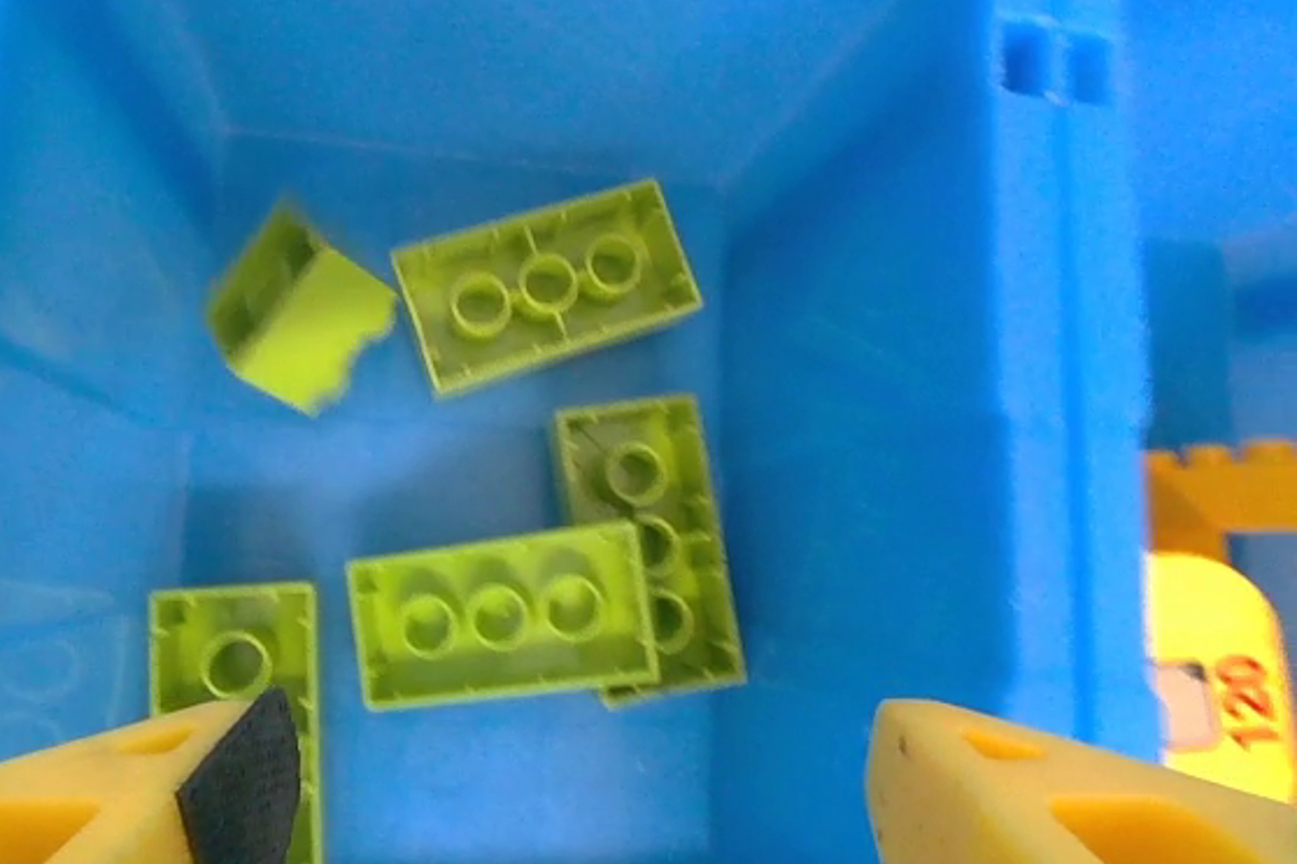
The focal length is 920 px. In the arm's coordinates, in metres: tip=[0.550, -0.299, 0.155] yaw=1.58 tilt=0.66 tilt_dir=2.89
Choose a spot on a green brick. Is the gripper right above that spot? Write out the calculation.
Green brick: pixel (632, 457)
Where the gripper would land: (485, 669)
Error right in the picture: about 0.032 m
Error up in the picture: about 0.044 m
Picture right, in the arm's axes = (cos(yaw), sin(yaw)) = (cos(1.58), sin(1.58)) = (-0.009, 1.000)
Picture up, in the arm's axes = (-sin(yaw), cos(yaw)) = (-1.000, -0.009)
Move = error right * picture right + error up * picture up = 0.032 * (-0.009, 1.000) + 0.044 * (-1.000, -0.009) = (-0.044, 0.032) m
Goal = tip + move = (0.550, -0.299) + (-0.044, 0.032) = (0.506, -0.267) m
Length of the move = sqrt((-0.044)^2 + 0.032^2) = 0.054 m
Lined up (within 0.02 m)? 0.054 >= 0.02, so no
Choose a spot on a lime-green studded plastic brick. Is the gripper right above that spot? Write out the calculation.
Lime-green studded plastic brick: pixel (529, 289)
Where the gripper would land: (485, 669)
Error right in the picture: about 0.010 m
Error up in the picture: about 0.081 m
Picture right, in the arm's axes = (cos(yaw), sin(yaw)) = (cos(1.58), sin(1.58)) = (-0.009, 1.000)
Picture up, in the arm's axes = (-sin(yaw), cos(yaw)) = (-1.000, -0.009)
Move = error right * picture right + error up * picture up = 0.010 * (-0.009, 1.000) + 0.081 * (-1.000, -0.009) = (-0.081, 0.009) m
Goal = tip + move = (0.550, -0.299) + (-0.081, 0.009) = (0.469, -0.290) m
Length of the move = sqrt((-0.081)^2 + 0.009^2) = 0.081 m
Lined up (within 0.02 m)? 0.081 >= 0.02, so no
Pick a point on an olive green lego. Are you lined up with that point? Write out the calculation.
Olive green lego: pixel (296, 310)
Where the gripper would land: (485, 669)
Error right in the picture: about -0.038 m
Error up in the picture: about 0.069 m
Picture right, in the arm's axes = (cos(yaw), sin(yaw)) = (cos(1.58), sin(1.58)) = (-0.009, 1.000)
Picture up, in the arm's axes = (-sin(yaw), cos(yaw)) = (-1.000, -0.009)
Move = error right * picture right + error up * picture up = -0.038 * (-0.009, 1.000) + 0.069 * (-1.000, -0.009) = (-0.069, -0.039) m
Goal = tip + move = (0.550, -0.299) + (-0.069, -0.039) = (0.481, -0.338) m
Length of the move = sqrt((-0.069)^2 + (-0.039)^2) = 0.079 m
Lined up (within 0.02 m)? 0.079 >= 0.02, so no
